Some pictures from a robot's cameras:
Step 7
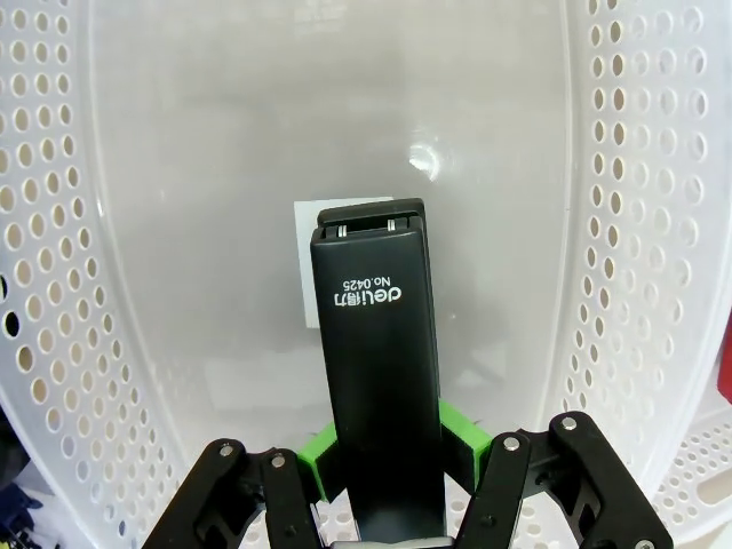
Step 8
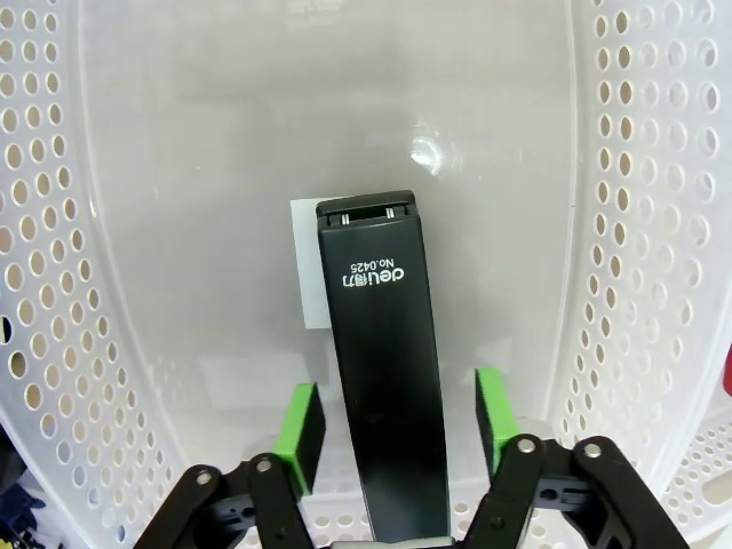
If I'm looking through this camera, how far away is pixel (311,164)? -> 134 millimetres
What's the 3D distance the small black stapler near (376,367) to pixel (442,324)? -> 54 millimetres
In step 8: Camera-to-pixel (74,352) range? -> 118 millimetres
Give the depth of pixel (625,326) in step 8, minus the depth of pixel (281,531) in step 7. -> 50 millimetres
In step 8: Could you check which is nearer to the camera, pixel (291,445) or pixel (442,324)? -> Pixel (291,445)
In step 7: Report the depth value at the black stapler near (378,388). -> 108 millimetres
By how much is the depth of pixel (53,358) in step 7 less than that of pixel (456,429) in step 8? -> 75 millimetres
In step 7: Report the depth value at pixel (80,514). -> 109 millimetres
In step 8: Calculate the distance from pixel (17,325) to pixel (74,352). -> 28 millimetres
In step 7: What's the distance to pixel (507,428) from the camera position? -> 190 millimetres
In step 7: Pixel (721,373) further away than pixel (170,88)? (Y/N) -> Y
